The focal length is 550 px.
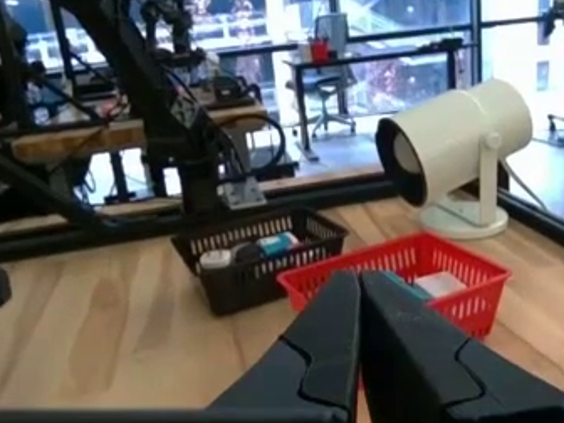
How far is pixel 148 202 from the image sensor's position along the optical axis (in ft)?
2.782

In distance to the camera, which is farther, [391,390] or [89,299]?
[89,299]

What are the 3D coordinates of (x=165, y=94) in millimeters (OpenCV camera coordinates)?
(-137, -138, 655)

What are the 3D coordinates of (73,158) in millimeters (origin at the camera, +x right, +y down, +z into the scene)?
(-625, -159, 1675)

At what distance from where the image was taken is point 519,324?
1.428ft

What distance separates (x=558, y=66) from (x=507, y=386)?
4909 mm

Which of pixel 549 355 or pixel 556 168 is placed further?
pixel 556 168

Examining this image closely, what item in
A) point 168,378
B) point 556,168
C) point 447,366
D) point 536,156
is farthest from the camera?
point 536,156

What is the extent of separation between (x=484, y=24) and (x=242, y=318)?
435.1cm

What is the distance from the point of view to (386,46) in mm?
4186

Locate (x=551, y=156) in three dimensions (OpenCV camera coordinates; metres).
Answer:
(1.789, -0.362, 3.512)

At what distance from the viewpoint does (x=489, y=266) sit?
1.387ft

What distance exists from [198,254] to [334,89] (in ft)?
12.060

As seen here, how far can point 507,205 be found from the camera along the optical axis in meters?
0.645

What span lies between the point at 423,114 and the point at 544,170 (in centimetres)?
307.0

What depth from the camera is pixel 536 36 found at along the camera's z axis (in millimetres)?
4302

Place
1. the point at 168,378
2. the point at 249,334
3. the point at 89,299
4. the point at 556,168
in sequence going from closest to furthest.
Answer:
the point at 168,378, the point at 249,334, the point at 89,299, the point at 556,168

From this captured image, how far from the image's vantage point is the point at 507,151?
0.589 metres

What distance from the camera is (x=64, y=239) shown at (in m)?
0.726

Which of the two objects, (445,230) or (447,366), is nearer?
(447,366)

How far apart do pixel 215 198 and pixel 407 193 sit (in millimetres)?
262

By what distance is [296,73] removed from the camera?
3.945 m

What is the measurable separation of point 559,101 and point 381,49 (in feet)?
4.732
